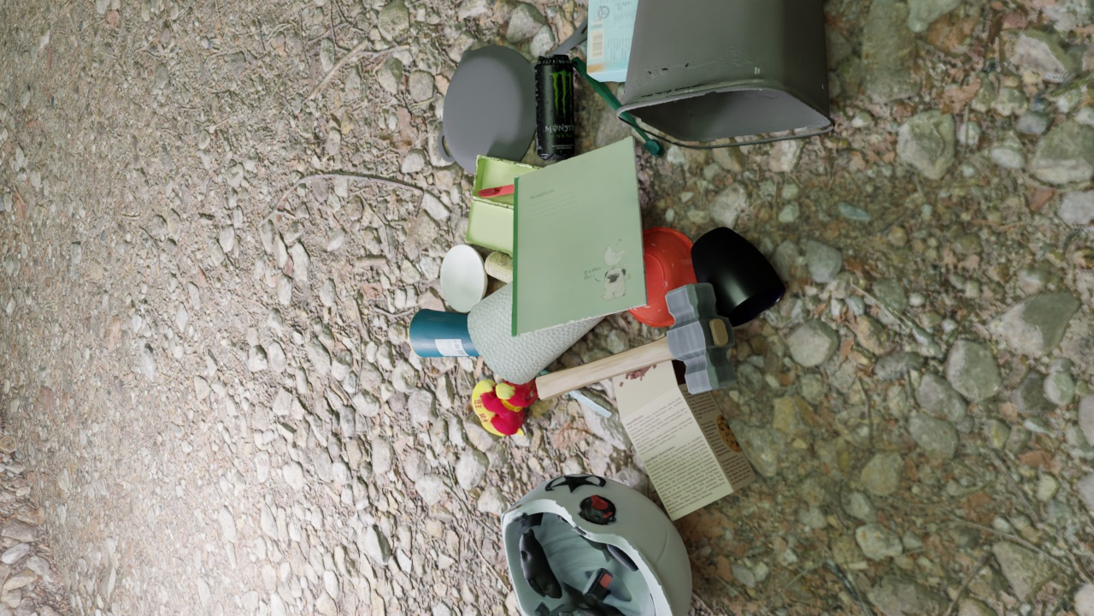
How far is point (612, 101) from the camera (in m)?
1.026
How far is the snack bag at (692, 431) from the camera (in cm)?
97.9
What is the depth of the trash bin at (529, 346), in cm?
106.6
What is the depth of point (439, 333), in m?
1.166
